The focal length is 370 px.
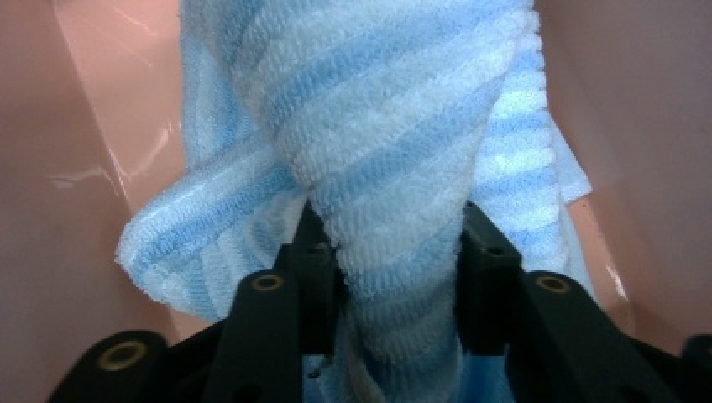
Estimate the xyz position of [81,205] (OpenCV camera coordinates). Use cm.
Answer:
(-9.9, 0.1, 13.0)

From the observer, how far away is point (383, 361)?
8.5 centimetres

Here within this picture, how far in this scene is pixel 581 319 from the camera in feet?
0.20

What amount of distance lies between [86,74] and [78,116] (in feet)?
0.08

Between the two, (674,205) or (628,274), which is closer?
(674,205)

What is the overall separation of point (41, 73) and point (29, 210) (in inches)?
2.33

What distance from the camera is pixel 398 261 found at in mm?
80

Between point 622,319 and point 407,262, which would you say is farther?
point 622,319

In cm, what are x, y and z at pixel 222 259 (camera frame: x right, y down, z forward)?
(-4.2, 1.8, 11.5)

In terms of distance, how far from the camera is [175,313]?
14.6cm

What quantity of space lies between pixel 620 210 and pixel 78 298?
0.19 metres

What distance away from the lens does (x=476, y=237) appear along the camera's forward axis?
0.08 meters

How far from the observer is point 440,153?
8.1 centimetres

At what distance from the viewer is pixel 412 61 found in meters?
0.08

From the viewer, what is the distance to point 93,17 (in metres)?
0.16

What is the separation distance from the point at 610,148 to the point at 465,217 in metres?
0.08

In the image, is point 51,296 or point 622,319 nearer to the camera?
point 51,296

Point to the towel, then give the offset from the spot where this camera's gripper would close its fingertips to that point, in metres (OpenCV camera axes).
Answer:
[395, 151], offset (-0.001, -0.018, -0.035)
